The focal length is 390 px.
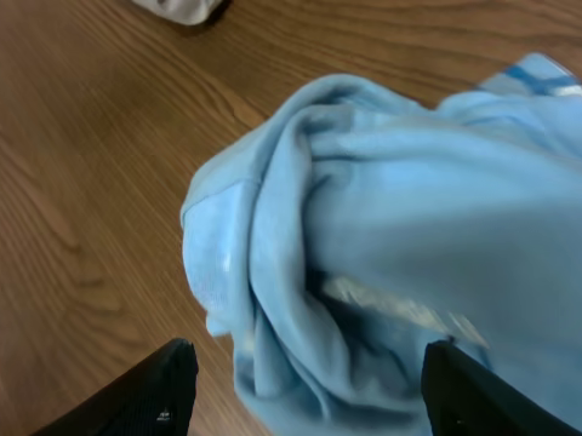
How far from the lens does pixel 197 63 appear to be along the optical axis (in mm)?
290

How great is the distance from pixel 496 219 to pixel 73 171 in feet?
1.046

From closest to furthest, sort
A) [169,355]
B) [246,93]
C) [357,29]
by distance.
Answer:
[169,355] → [357,29] → [246,93]

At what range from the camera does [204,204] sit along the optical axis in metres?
0.136

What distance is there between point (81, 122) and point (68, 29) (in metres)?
0.110

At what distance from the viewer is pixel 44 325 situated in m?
0.305

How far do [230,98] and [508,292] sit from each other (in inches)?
8.22

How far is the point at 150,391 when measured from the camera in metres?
0.072

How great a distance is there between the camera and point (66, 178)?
1.080 feet

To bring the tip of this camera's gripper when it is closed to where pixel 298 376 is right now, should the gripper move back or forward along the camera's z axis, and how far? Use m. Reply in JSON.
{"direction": "forward", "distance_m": 0.036}

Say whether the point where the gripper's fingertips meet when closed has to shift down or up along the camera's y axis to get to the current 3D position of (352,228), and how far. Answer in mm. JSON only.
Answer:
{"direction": "up", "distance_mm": 31}

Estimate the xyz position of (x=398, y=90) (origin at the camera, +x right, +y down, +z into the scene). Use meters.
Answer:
(0.060, -0.071, 0.216)

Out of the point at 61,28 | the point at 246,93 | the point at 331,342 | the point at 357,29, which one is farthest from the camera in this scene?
the point at 61,28

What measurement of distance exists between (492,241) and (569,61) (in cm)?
11.9

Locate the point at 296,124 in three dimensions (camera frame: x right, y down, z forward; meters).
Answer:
(0.002, -0.032, 0.134)

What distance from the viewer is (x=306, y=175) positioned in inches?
4.99

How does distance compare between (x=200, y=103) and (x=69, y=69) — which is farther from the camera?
(x=69, y=69)

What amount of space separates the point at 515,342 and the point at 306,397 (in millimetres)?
74

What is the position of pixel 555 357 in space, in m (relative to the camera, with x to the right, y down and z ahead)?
(0.091, 0.048, 0.130)

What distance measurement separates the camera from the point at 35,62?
1.273 feet

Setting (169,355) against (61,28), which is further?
(61,28)

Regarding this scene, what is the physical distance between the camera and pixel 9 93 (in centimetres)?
39.8

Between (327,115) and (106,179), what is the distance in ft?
0.748

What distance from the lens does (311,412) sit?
0.429ft

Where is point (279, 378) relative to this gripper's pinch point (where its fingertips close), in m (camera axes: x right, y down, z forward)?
(-0.008, 0.019, 0.035)

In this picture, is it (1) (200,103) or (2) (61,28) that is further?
(2) (61,28)

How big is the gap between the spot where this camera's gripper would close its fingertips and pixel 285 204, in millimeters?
48
